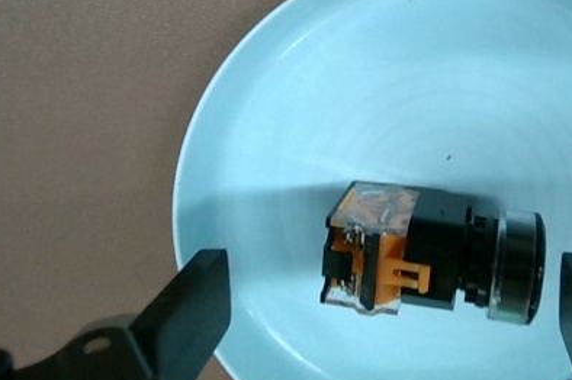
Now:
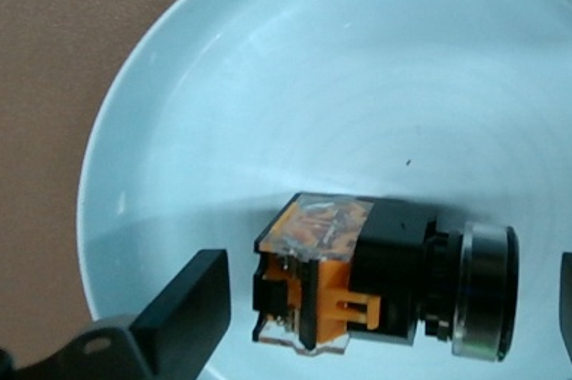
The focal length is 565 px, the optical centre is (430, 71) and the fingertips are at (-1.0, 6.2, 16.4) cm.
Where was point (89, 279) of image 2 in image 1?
[179, 247]
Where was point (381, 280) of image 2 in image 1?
[430, 253]
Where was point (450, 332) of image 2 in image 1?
[487, 299]
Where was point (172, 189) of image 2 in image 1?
[248, 175]
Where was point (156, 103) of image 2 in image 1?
[238, 103]
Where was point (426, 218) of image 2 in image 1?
[463, 205]
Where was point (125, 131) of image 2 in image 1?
[214, 125]
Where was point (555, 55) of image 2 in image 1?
out of view
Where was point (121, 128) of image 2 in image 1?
[210, 124]
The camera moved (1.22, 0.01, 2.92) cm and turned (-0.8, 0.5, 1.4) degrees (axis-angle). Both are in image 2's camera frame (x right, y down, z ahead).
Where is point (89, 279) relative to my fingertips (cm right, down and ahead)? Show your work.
Match in image 1: (179, 247)
Lens distortion: small
Without the rotation = (179, 247) rotated by (0.8, -0.5, -1.4) degrees = (178, 245)
Shift in x = 178 - 89 = 89 px
Pixels from centre = 178 - 430 = -252 px
Depth = (focal length * move right - pixels from centre * move ahead) / shift = (565 * 1.22 - (-252) * 2.92) / 89 = (689.3 - (-735.84)) / 89 = 1425.14 / 89 = 16.0 cm
Right of the camera ~ -9.8 cm
Down from the camera ~ 6.0 cm
Offset = (right, down, depth) - fingertips = (-9.8, 6.0, 16.0) - (-1.0, 6.2, 16.4) = (-8.8, -0.2, -0.4) cm
Is that point where the fingertips would close? no
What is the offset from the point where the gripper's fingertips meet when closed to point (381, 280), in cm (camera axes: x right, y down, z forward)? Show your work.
Match in image 1: (430, 253)
Lens distortion: small
Without the rotation = (430, 253) rotated by (0.8, -0.5, -1.4) degrees = (429, 244)
Shift in x = 429 - 381 = 48 px
Pixels from centre = 429 - 430 = -1 px
Depth = (focal length * move right - pixels from centre * move ahead) / shift = (565 * 1.22 - (-1) * 2.92) / 48 = (689.3 - (-2.92)) / 48 = 692.22 / 48 = 14.4 cm
Right of the camera = (x - centre x) * depth / focal length = (381 - 430) * 14.4 / 565 = -1.2 cm
Down from the camera = (y - centre y) * depth / focal length = (280 - 71) * 14.4 / 565 = 5.3 cm
Offset = (right, down, depth) - fingertips = (-1.2, 5.3, 14.4) - (-1.0, 6.2, 16.4) = (-0.2, -0.9, -2.0) cm
Is that point where the fingertips would close? maybe
